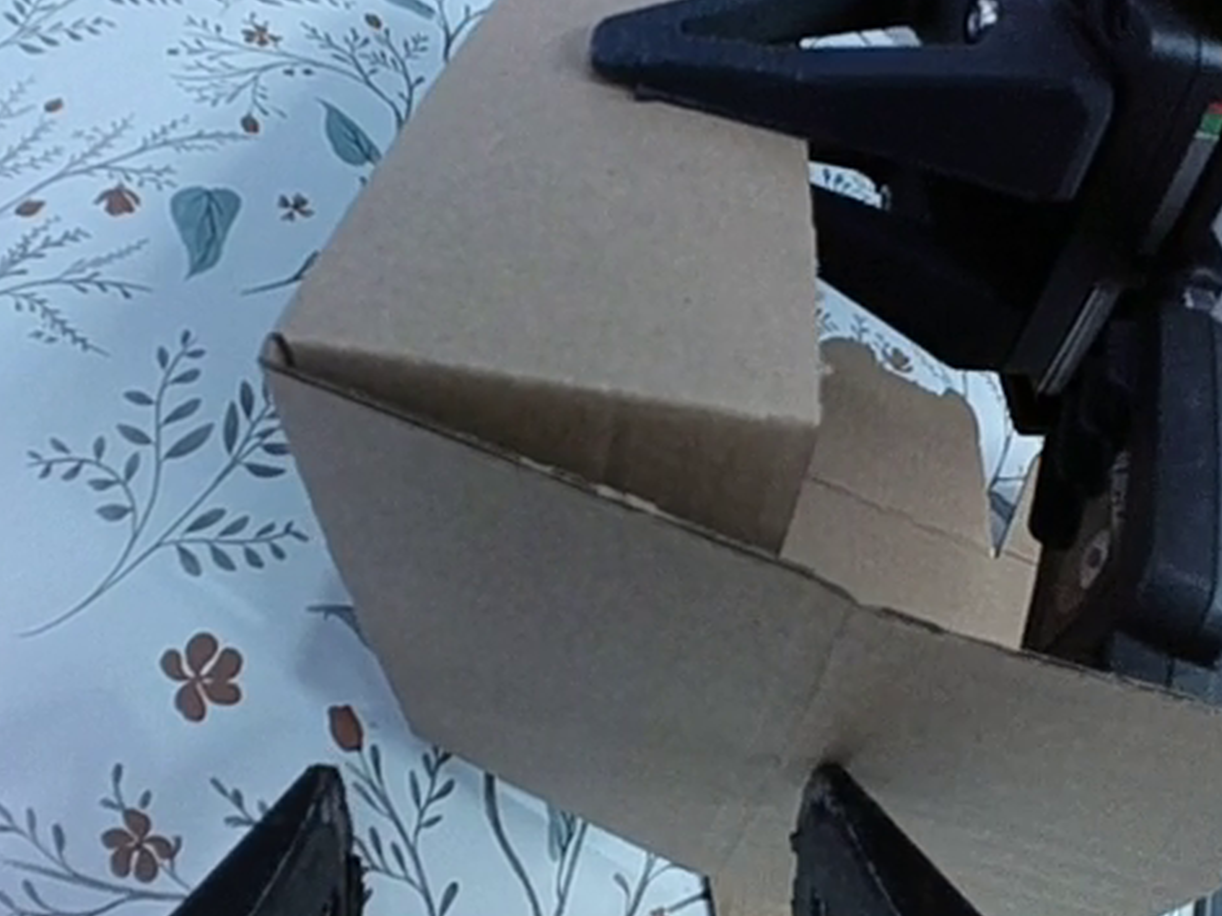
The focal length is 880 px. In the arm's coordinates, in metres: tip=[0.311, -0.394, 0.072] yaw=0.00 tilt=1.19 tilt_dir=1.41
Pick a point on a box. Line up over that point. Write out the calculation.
Box: at (665, 556)
Spot straight below the gripper: (429, 884)
Error right in the picture ≈ -0.004 m
Error up in the picture ≈ 0.019 m
Picture right, in the arm's axes = (cos(yaw), sin(yaw)) = (cos(0.00), sin(0.00)) = (1.000, 0.000)
Picture up, in the arm's axes = (-sin(yaw), cos(yaw)) = (0.000, 1.000)
Move = error right × picture right + error up × picture up = -0.004 × (1.000, 0.000) + 0.019 × (0.000, 1.000) = (-0.004, 0.019) m
Goal = tip + move = (0.311, -0.394) + (-0.004, 0.019) = (0.307, -0.375) m
Length of the move = √((-0.004)² + 0.019²) = 0.019 m
Lined up already (within 0.02 m)? 0.019 < 0.02, so yes
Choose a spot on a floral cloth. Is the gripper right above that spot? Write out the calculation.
Floral cloth: at (99, 24)
Spot straight below the gripper: (429, 884)
Error right in the picture ≈ -0.144 m
Error up in the picture ≈ 0.230 m
Picture right, in the arm's axes = (cos(yaw), sin(yaw)) = (cos(0.00), sin(0.00)) = (1.000, 0.000)
Picture up, in the arm's axes = (-sin(yaw), cos(yaw)) = (0.000, 1.000)
Move = error right × picture right + error up × picture up = -0.144 × (1.000, 0.000) + 0.230 × (0.000, 1.000) = (-0.144, 0.230) m
Goal = tip + move = (0.311, -0.394) + (-0.144, 0.230) = (0.167, -0.164) m
Length of the move = √((-0.144)² + 0.230²) = 0.271 m
Lined up (within 0.02 m)? 0.271 ≥ 0.02, so no
